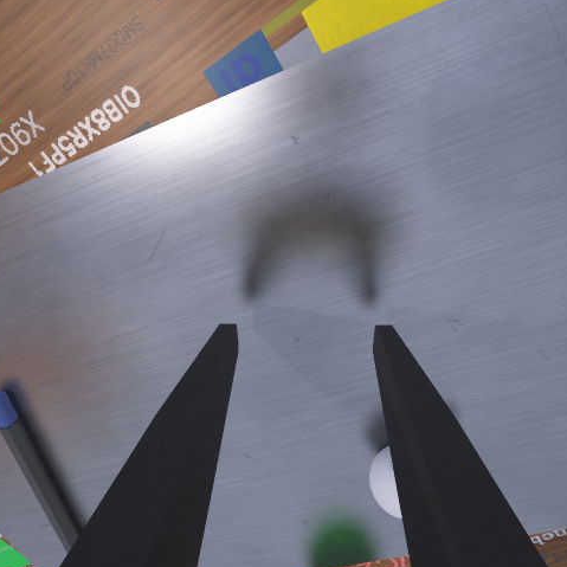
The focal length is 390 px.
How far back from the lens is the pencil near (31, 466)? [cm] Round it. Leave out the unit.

17

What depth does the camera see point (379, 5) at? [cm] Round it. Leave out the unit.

9

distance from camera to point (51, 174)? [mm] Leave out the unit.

120

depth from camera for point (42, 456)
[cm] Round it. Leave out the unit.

18

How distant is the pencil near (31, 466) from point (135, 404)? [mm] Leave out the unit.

57

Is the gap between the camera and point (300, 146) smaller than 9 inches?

yes

